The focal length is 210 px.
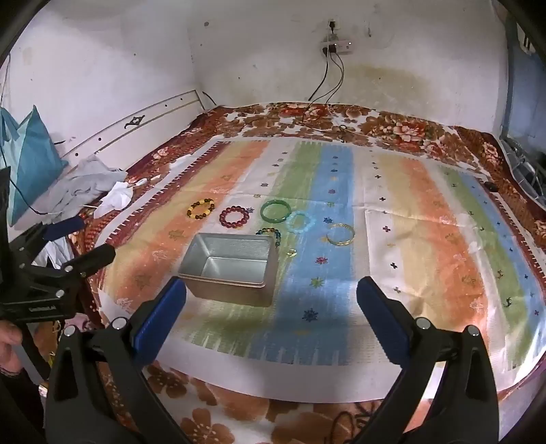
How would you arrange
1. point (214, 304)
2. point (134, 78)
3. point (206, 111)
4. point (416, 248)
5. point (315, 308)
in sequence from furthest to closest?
point (206, 111), point (134, 78), point (416, 248), point (214, 304), point (315, 308)

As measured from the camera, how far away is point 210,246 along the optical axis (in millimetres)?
380

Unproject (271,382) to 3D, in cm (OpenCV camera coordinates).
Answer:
(-0.2, 17.6, 17.9)

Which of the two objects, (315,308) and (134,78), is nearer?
(315,308)

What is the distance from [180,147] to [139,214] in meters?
0.536

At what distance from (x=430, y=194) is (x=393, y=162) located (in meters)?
0.217

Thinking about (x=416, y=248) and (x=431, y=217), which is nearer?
(x=416, y=248)

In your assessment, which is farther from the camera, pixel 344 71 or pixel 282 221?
pixel 344 71

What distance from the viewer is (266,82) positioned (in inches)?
44.57

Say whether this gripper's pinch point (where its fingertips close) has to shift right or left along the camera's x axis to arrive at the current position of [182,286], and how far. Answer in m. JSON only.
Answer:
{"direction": "left", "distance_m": 0.051}

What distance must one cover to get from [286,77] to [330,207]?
102.3 cm

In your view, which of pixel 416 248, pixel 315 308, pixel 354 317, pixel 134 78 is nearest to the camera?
pixel 354 317

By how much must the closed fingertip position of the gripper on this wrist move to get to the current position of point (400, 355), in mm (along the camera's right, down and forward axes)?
(49, 16, -71)

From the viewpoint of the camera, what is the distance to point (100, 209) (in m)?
0.507

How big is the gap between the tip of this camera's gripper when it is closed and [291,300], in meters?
0.212

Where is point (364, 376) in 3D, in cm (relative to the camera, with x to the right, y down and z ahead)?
(9.6, 16.2, 15.9)

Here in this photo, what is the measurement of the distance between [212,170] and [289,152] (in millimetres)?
292

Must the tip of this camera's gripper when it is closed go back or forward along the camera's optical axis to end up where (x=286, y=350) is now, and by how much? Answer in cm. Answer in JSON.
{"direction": "forward", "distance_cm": 8.2}

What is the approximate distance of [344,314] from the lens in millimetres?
283

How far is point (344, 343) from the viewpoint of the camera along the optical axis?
203 mm

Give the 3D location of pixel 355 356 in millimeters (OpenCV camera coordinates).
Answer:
(90, 149, 183)

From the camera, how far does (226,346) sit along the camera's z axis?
23.3 centimetres

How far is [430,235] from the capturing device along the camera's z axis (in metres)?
0.397

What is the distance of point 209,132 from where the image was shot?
3.400 ft

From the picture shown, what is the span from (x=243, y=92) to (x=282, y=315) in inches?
54.65

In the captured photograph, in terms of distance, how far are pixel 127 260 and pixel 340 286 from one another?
45.1 cm

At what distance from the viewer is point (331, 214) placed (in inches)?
18.98
